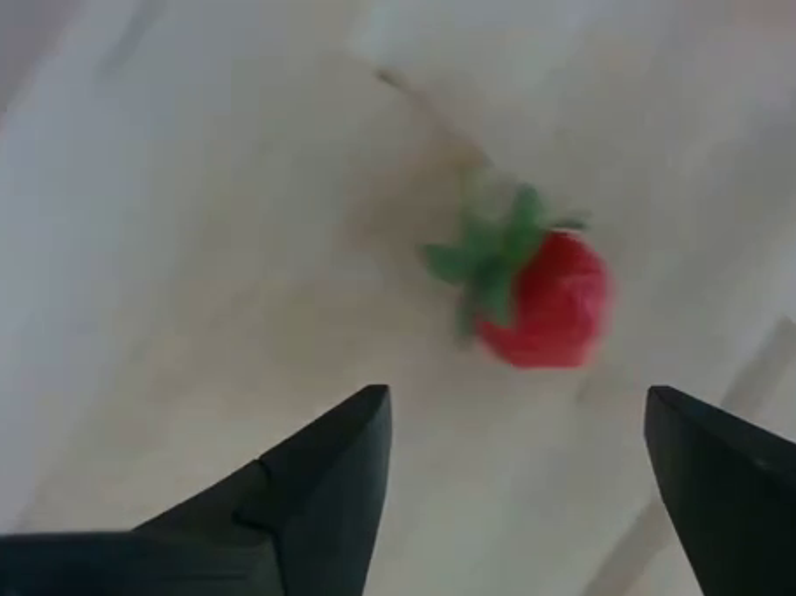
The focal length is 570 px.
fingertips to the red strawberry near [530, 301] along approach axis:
24 mm.
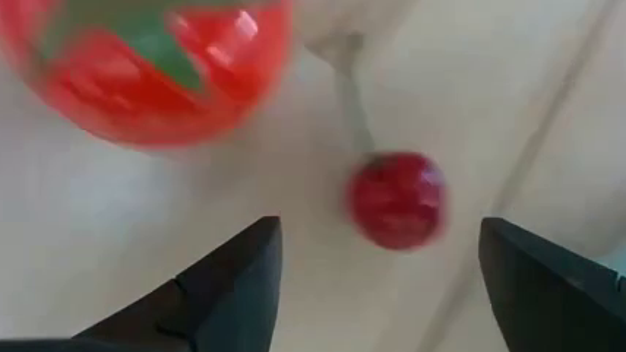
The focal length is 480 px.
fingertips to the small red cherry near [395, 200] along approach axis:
21 mm.
